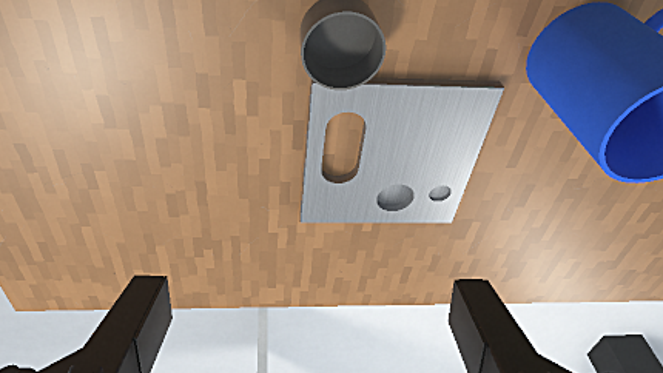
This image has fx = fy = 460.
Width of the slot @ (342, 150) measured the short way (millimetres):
31 millimeters
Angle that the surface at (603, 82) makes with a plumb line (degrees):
0 degrees
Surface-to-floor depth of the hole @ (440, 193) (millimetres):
4 millimeters
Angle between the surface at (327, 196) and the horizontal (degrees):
0 degrees
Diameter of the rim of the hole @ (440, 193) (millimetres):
20 millimeters
